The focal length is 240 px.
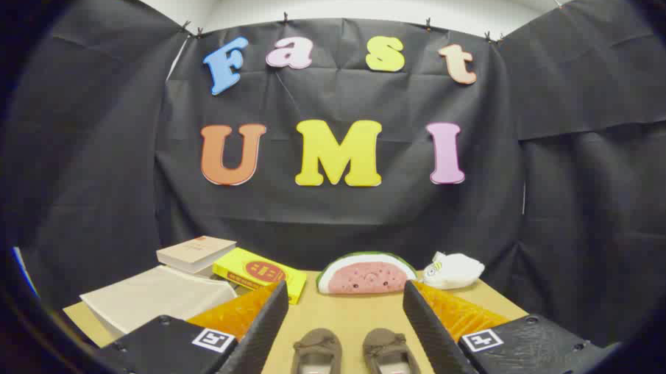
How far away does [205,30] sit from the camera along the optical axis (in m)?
1.119

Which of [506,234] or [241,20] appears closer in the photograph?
[506,234]

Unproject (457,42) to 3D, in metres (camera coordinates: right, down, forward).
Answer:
(0.716, -0.988, 0.998)

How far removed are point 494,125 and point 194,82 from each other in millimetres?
1670

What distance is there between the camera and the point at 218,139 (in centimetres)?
104.6

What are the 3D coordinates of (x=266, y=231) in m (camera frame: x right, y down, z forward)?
(-0.291, 0.221, 0.993)

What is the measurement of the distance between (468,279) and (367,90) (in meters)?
0.978

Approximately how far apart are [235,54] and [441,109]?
3.870ft

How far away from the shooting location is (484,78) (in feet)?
3.129

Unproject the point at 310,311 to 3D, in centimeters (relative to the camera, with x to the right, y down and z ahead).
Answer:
(-6.9, 38.3, 54.8)

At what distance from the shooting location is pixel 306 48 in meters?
1.041

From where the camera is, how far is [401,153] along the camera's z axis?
3.213 ft

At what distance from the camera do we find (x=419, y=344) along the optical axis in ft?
1.197

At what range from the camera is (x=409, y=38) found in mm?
1015

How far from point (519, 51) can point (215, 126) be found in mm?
1751

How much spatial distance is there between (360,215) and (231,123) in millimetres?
793

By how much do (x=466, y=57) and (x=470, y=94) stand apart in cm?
30.7

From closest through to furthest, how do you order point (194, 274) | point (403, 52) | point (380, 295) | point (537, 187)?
point (194, 274) < point (380, 295) < point (537, 187) < point (403, 52)

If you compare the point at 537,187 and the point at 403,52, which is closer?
the point at 537,187

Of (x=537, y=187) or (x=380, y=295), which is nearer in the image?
(x=380, y=295)

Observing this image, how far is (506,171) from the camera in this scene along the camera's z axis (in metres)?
0.927

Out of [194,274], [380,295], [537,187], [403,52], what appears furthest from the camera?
[403,52]

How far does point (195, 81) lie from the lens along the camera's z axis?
1.079 meters
